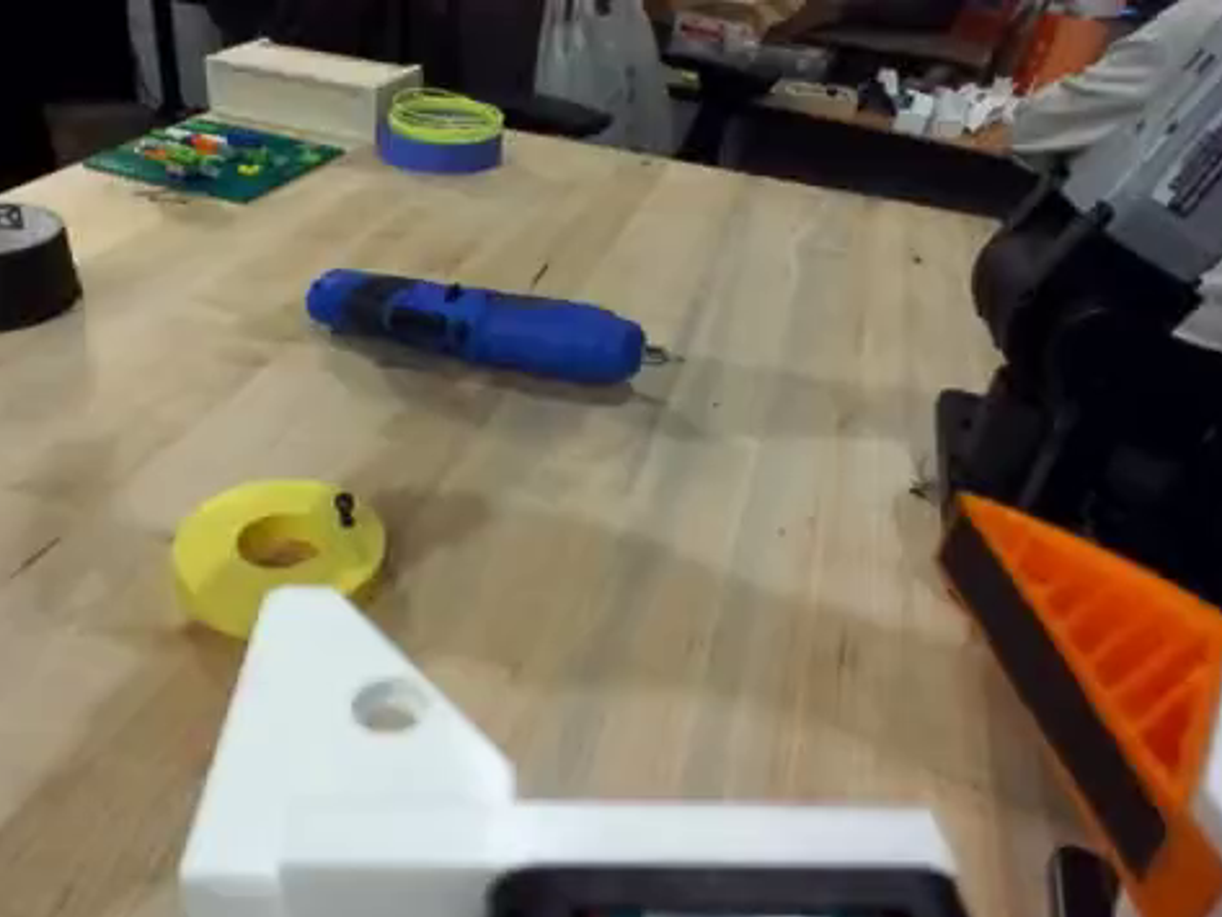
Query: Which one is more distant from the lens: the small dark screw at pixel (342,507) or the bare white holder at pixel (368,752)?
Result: the small dark screw
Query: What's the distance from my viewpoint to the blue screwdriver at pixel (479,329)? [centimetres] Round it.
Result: about 55 centimetres
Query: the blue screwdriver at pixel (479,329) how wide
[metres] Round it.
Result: about 0.04 metres
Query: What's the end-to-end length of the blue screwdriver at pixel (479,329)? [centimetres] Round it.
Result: about 21 centimetres
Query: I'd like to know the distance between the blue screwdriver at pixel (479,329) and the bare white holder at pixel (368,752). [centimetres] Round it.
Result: about 44 centimetres
